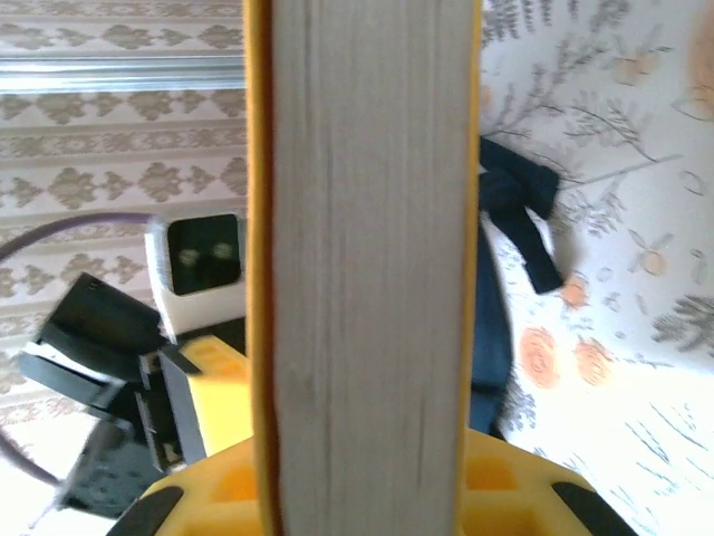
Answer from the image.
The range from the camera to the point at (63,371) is 26.1 centimeters.
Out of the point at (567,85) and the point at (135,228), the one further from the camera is the point at (135,228).
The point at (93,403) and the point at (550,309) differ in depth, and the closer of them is the point at (550,309).
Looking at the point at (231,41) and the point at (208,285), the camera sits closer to the point at (208,285).
